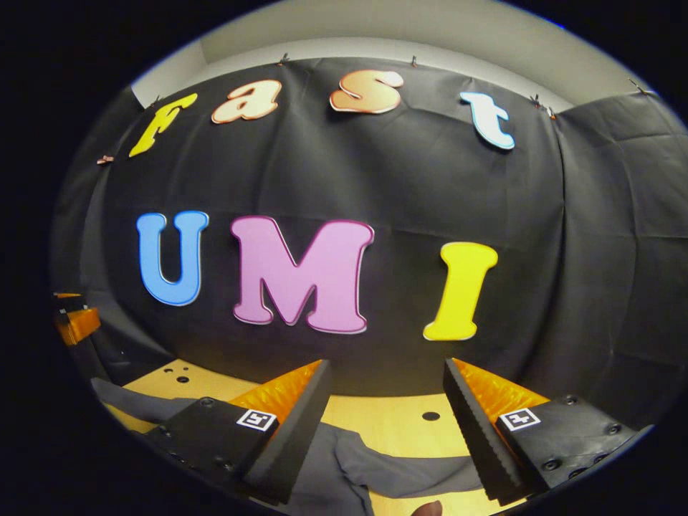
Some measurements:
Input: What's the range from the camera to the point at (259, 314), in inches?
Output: Its depth is about 22.0 inches.
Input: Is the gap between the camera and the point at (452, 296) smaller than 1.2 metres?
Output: yes
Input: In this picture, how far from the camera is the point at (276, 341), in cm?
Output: The depth is 57.9 centimetres.
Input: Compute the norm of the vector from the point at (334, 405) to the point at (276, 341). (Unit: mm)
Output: About 300 millimetres, straight-line.
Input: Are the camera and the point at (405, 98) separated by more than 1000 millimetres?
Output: no
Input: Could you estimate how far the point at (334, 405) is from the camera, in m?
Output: Maybe 0.587 metres.
